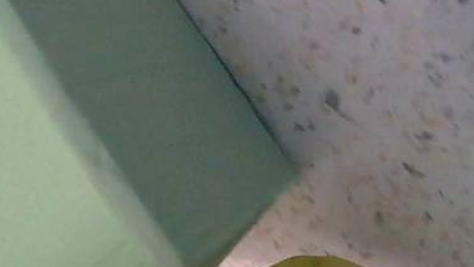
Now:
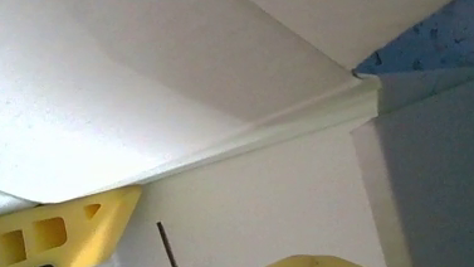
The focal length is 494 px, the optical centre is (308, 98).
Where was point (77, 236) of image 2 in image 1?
out of view
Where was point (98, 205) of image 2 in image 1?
out of view
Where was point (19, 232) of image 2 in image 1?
out of view
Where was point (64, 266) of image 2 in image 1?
out of view
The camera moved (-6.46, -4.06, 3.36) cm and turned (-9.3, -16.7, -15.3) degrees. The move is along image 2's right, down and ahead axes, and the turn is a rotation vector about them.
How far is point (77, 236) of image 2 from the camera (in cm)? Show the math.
In image 1: out of view, so can't triangulate
Depth ≈ 16.8 cm
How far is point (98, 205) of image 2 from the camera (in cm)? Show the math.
In image 1: out of view, so can't triangulate
Depth ≈ 17.6 cm
